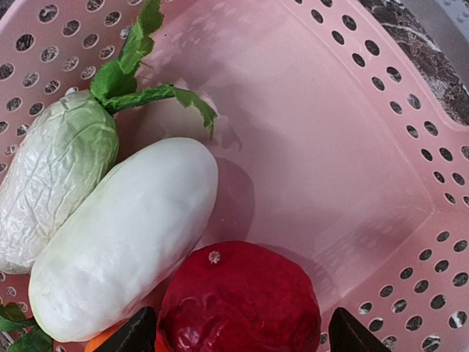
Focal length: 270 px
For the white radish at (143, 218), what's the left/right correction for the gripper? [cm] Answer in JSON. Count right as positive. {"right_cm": -3.8}
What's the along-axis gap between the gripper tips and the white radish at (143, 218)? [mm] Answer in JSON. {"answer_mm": 19}
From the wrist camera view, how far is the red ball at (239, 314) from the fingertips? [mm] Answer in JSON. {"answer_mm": 11}
